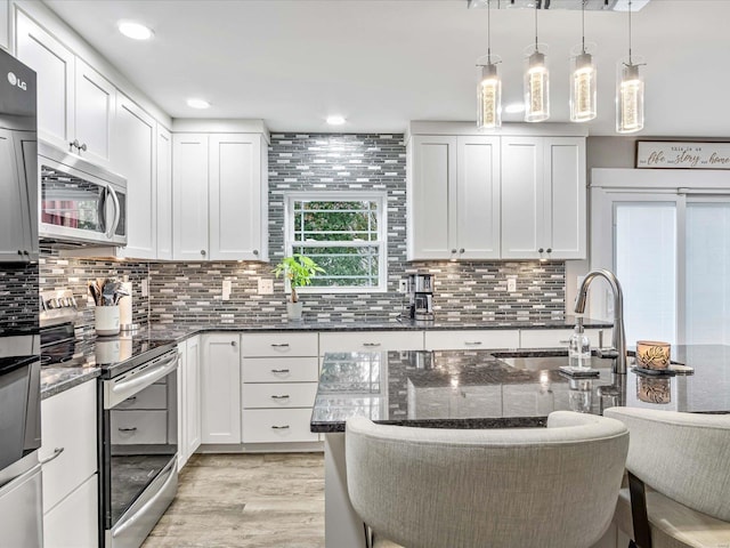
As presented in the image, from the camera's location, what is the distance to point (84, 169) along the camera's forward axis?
6.99 feet

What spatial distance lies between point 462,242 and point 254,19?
86.6 inches

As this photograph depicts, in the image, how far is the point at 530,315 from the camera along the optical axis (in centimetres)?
400

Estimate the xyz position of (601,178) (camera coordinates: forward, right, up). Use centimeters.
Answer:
(404, 206, 83)

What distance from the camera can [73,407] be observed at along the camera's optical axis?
1.67m

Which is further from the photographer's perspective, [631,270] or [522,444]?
[631,270]

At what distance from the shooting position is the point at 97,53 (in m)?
2.46

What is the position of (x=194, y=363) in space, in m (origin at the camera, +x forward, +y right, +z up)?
(3.21, -1.18, -0.62)

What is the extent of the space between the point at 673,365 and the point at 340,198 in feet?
9.35

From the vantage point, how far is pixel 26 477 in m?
1.23

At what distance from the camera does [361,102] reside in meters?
3.25

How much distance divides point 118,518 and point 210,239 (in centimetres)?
211

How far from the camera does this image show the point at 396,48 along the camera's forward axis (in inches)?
97.1

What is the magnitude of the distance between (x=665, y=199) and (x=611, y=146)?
0.66 meters

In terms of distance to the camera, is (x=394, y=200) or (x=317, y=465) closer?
(x=317, y=465)

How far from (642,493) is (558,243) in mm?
2881

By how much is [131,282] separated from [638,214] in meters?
4.24

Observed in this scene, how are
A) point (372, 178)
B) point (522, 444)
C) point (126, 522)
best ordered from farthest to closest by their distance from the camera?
point (372, 178) > point (126, 522) > point (522, 444)

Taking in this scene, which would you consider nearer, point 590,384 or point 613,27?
point 590,384

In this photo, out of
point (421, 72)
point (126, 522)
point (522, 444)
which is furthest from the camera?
point (421, 72)

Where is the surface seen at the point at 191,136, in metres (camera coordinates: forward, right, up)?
(3.57, -1.34, 1.06)

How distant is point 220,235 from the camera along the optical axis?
359 cm

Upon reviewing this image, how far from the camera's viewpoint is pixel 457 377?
1597 mm
